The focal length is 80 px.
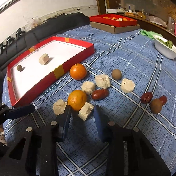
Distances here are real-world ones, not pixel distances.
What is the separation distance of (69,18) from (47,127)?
1.384m

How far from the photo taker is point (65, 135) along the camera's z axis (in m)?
0.069

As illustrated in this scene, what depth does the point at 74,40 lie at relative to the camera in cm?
26.1

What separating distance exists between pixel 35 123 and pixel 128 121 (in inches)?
6.41

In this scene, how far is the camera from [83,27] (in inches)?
17.41

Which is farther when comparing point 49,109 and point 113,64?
point 113,64

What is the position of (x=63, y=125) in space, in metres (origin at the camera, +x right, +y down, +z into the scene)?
(-0.024, 0.038, 0.076)

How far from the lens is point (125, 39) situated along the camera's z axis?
28.4cm

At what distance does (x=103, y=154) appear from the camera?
8.9 cm

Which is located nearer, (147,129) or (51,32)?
(147,129)

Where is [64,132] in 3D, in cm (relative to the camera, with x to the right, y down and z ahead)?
(-2.2, 4.3, 6.9)

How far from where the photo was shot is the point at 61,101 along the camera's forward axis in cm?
13.0

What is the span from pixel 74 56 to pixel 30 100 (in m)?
0.147

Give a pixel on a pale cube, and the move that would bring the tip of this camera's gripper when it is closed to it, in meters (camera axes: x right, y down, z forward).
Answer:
[86, 111], offset (0.006, -0.005, -0.017)

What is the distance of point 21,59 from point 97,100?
0.371 m

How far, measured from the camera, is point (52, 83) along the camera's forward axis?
0.178 metres

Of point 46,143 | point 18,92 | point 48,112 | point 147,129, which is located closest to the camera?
point 46,143

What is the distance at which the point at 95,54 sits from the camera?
9.03 inches
